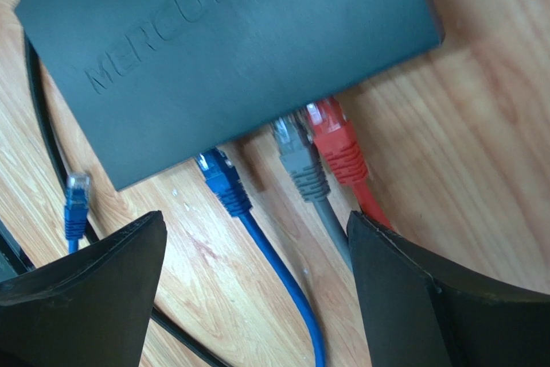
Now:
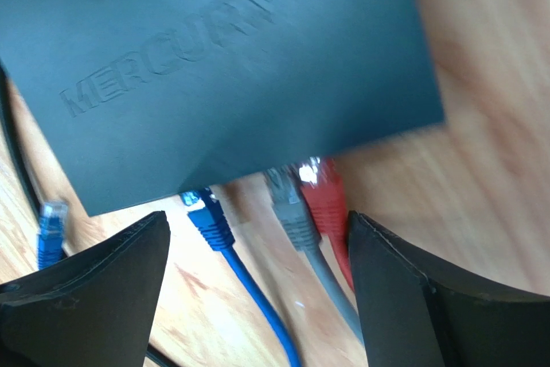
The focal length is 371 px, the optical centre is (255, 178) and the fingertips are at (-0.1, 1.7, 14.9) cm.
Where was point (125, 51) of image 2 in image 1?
[136, 22]
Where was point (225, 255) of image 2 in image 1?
[242, 221]
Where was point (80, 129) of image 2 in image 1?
[103, 103]
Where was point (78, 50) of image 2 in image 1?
[97, 26]
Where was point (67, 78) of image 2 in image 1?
[89, 55]
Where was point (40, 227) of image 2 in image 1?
[66, 198]
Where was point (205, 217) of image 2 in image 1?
[221, 183]
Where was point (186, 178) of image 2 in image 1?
[198, 139]
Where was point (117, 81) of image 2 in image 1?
[132, 53]
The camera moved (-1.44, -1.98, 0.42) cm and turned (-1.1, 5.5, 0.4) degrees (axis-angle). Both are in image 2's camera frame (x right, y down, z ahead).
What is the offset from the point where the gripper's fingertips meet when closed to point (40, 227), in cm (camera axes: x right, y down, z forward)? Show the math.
In image 1: (66, 198)
Lens distortion: small
With the camera's turn undone = (66, 198) rotated by (1.1, -5.5, -0.4) degrees = (19, 193)
Parallax in y = 193 - 227 = -34 px
Pixels from centre = 193 - 178 = 15 px
Depth = (focal length × move down - pixels from centre × move ahead) / parallax = (371 × (-1.98) - 15 × 0.42) / (-34) = (-734.58 - 6.3) / (-34) = -740.88 / (-34) = 21.8 cm
Right of the camera ≈ -12.8 cm
Down from the camera ≈ 2.9 cm
Offset = (right, down, depth) - fingertips = (-12.8, 2.9, 21.8) - (-0.1, 1.7, 14.9) = (-12.7, 1.2, 6.9) cm
Between the fingers? no
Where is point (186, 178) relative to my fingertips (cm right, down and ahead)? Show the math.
In image 1: (198, 139)
Lens distortion: small
With the camera's turn undone = (198, 139) rotated by (1.1, -5.5, -0.4) degrees = (160, 131)
Parallax in y = 131 - 178 = -47 px
Pixels from centre = 131 - 178 = -47 px
Depth = (focal length × move down - pixels from centre × move ahead) / parallax = (371 × (-1.98) - (-47) × 0.42) / (-47) = (-734.58 - (-19.74)) / (-47) = -714.84 / (-47) = 15.2 cm
Right of the camera = (x - centre x) × depth / focal length = (186 - 255) × 15.2 / 371 = -2.8 cm
Down from the camera = (y - centre y) × depth / focal length = (178 - 178) × 15.2 / 371 = 0.0 cm
Offset = (right, down, depth) - fingertips = (-2.8, 0.0, 15.2) - (-0.1, 1.7, 14.9) = (-2.7, -1.7, 0.3) cm
Between the fingers? maybe
